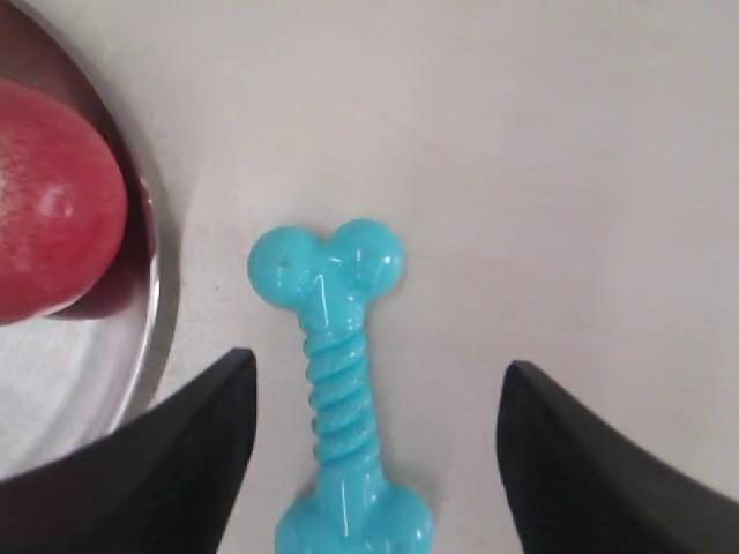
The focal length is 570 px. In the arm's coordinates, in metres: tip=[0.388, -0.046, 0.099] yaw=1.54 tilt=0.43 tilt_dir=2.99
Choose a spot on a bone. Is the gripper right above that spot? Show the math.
Bone: pixel (336, 382)
Going straight down, the gripper lands at: (352, 360)
Offset right in the image: about -0.006 m
Offset up in the image: about -0.007 m
Image right, in the arm's axes = (cos(yaw), sin(yaw)) = (cos(1.54), sin(1.54)) = (0.031, 1.000)
Image up, in the arm's axes = (-sin(yaw), cos(yaw)) = (-1.000, 0.031)
Move = offset right * image right + offset up * image up = -0.006 * (0.031, 1.000) + (-0.007) * (-1.000, 0.031) = (0.007, -0.006) m
Target = tip + move = (0.388, -0.046) + (0.007, -0.006) = (0.395, -0.052) m
Length of the move = sqrt(0.007^2 + (-0.006)^2) = 0.009 m
Lined up (within 0.02 m)? 0.009 < 0.02, so yes
